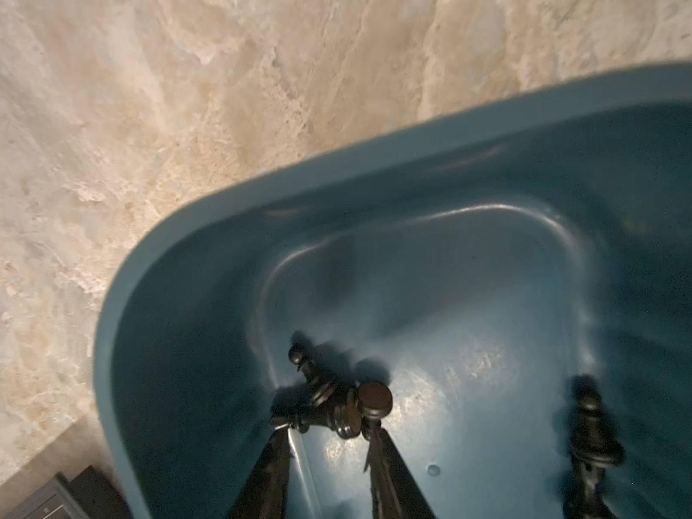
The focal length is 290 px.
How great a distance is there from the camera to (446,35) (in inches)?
4.31

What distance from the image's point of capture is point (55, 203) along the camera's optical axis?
0.135 m

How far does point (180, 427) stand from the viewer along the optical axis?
0.296 feet

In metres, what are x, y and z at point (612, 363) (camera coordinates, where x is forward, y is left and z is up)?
(0.110, -0.097, -0.036)

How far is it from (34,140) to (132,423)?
0.461ft

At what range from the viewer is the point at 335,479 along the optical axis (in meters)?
0.139

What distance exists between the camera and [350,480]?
5.45 inches

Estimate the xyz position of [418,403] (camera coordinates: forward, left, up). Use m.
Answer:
(0.127, -0.032, -0.060)

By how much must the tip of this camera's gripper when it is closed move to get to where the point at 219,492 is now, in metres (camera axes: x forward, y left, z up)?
(0.009, 0.040, -0.024)

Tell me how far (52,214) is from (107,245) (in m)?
0.032

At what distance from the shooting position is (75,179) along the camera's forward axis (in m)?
0.132

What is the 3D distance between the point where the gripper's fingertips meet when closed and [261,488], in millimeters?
31

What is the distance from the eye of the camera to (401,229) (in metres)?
0.117

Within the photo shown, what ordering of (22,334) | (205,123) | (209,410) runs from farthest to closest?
(22,334)
(205,123)
(209,410)

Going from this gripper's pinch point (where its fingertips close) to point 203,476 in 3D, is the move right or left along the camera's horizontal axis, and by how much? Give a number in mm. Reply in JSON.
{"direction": "left", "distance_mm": 44}

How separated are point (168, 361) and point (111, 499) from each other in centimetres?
13.7

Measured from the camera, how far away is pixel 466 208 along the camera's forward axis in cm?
11.3

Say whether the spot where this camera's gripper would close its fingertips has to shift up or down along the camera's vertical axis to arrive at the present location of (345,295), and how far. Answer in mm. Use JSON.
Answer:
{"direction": "up", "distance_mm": 42}

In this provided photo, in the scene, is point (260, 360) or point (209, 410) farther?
point (260, 360)

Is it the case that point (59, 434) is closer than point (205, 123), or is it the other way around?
point (205, 123)

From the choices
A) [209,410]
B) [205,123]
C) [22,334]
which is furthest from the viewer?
[22,334]

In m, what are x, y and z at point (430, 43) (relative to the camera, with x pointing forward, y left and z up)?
(0.110, -0.030, 0.071)

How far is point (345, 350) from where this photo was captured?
12.6 centimetres

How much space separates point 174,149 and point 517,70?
13.6 cm

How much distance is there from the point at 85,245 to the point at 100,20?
0.092 metres

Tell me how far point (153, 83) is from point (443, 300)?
0.148 metres
